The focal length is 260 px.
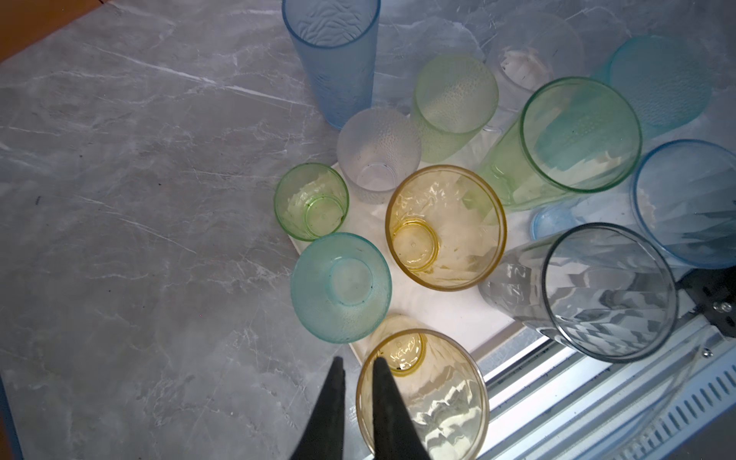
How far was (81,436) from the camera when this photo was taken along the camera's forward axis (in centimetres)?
30.6

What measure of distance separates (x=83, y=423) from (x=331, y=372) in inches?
16.82

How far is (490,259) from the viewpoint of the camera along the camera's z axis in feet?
0.582

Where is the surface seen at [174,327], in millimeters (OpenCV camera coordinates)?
(-227, 119, 320)

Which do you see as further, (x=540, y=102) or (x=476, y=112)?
(x=476, y=112)

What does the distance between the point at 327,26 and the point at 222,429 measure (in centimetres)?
42.9

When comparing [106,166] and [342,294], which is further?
[106,166]

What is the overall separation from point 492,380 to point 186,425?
0.358m

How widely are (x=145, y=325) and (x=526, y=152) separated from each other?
1.447 ft

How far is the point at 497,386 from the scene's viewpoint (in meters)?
0.295

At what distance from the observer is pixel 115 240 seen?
0.342 m

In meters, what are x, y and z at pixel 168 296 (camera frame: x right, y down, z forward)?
(-0.240, 0.085, 0.326)

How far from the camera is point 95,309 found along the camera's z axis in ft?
1.078

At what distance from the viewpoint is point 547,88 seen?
19.2 cm

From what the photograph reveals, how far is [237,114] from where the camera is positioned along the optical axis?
1.183ft

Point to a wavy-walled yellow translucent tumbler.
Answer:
[439, 405]

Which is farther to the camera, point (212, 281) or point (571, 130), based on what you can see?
point (212, 281)

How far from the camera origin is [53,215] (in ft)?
1.154
